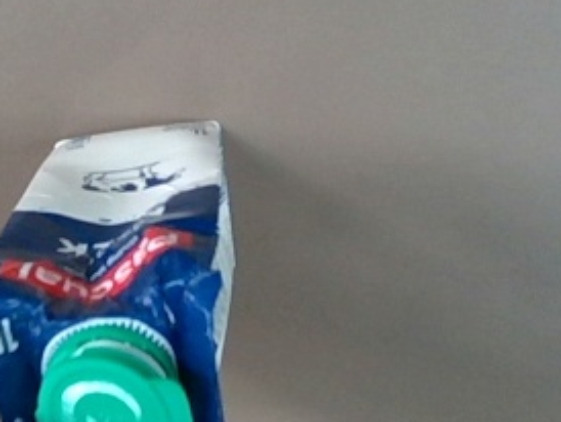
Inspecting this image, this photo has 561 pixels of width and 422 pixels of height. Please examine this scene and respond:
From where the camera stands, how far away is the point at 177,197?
0.24 metres

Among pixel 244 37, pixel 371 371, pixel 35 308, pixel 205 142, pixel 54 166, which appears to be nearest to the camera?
pixel 35 308

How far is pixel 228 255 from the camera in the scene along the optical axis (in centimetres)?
23.6

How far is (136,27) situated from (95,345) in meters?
0.20

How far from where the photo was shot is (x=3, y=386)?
0.18 meters

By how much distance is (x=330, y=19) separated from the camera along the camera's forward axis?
1.133ft

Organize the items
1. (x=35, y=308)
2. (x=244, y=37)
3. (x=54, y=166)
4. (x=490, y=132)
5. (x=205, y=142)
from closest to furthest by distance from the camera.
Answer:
(x=35, y=308), (x=54, y=166), (x=205, y=142), (x=244, y=37), (x=490, y=132)

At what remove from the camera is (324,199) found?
0.37m

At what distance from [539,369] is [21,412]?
0.29m

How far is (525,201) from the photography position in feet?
1.24

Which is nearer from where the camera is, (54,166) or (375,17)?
(54,166)

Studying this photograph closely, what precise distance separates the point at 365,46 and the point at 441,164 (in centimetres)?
6.4

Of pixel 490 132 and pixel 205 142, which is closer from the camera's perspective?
pixel 205 142

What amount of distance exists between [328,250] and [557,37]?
0.14m

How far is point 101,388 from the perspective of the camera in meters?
0.17

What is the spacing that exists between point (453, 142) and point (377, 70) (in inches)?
1.88

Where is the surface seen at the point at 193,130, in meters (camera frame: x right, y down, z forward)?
(-0.038, -0.035, 0.340)

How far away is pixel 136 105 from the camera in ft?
1.14

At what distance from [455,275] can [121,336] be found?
0.24 metres

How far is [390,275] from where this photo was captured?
1.253 ft

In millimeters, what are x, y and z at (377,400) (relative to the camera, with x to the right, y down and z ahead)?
(46, 92, 400)

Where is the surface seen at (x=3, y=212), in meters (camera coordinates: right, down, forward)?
(-0.129, 0.001, 0.356)

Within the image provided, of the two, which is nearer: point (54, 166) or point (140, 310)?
point (140, 310)
